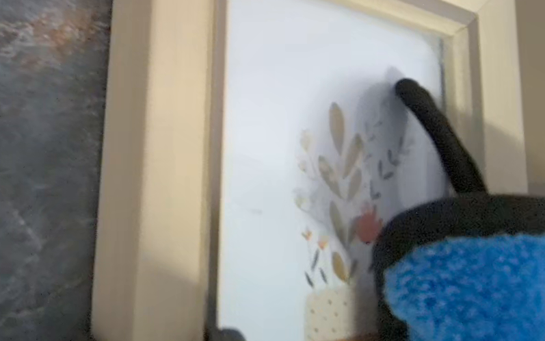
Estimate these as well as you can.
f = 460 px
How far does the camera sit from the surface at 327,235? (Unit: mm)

Somewhere near 133 mm.

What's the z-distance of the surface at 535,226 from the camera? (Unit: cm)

11.8 cm or so.

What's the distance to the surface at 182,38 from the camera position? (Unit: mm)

89 mm, roughly.

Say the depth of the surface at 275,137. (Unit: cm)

That's 12.1 cm.

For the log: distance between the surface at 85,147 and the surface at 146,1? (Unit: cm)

It's about 3.4 cm.

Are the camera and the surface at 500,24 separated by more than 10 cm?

Yep.

